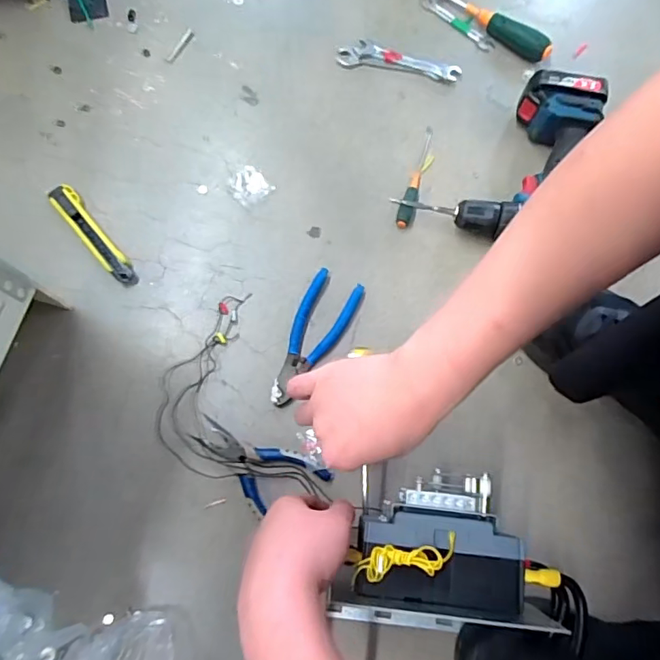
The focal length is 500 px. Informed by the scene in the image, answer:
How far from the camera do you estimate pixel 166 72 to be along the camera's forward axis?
0.68m

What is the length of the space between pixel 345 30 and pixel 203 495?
24.85 inches

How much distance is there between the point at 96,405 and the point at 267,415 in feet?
0.62

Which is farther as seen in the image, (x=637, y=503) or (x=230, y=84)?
(x=230, y=84)

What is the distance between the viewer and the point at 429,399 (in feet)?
1.20

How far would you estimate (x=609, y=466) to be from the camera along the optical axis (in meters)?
0.53

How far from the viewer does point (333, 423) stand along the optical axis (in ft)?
1.33

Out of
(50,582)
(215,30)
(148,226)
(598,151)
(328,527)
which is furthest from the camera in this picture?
(215,30)

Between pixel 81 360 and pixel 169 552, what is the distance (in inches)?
9.12

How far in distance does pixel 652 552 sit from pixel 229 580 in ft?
1.43

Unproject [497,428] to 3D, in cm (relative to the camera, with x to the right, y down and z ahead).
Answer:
(18.3, 10.8, 54.8)

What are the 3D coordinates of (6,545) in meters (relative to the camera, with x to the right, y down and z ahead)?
(-0.327, 0.218, 0.505)

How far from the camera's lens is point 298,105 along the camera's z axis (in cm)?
66.8

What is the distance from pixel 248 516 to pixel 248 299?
241mm

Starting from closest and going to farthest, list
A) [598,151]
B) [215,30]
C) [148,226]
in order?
[598,151]
[148,226]
[215,30]

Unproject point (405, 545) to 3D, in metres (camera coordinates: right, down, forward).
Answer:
(0.062, 0.177, 0.410)

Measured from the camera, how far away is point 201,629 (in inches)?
19.35

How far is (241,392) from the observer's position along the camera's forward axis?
1.836 feet

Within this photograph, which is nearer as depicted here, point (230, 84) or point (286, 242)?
point (286, 242)

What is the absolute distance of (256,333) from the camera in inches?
22.87

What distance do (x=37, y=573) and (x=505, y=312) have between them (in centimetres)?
51.8

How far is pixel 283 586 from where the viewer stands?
0.32 metres

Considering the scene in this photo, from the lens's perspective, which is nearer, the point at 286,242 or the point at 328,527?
the point at 328,527
